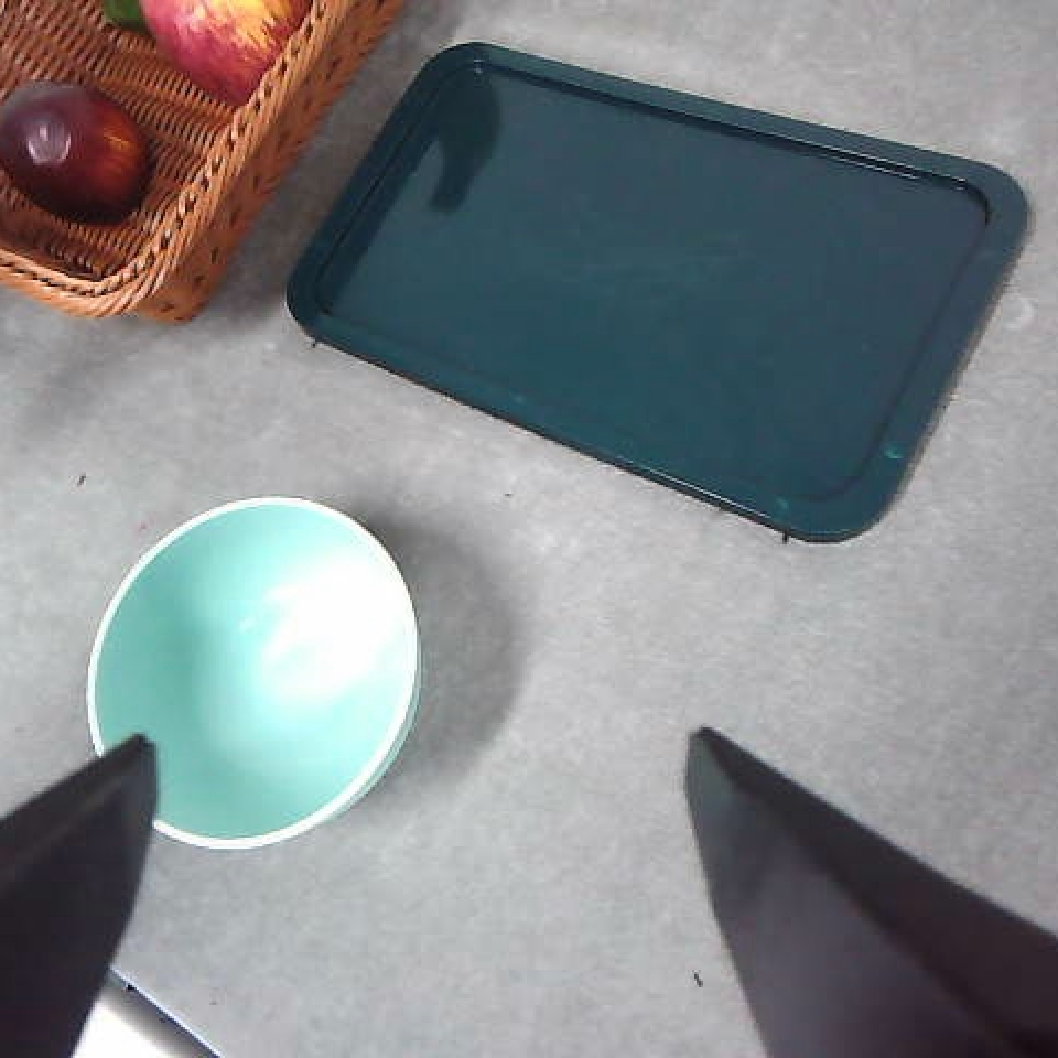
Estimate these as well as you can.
Would turning the camera left reduce the error in centring the bowl near (254, 668)? Answer in JSON.
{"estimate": "yes"}
If you wanted to hide one of these under the other, which would go underneath, the plum or the dark green tray near (657, 274)? Answer in JSON.
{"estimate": "the plum"}
If you rescaled a life-size picture of the plum to the real size of the dark green tray near (657, 274), would it get bigger? Answer in JSON.
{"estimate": "yes"}
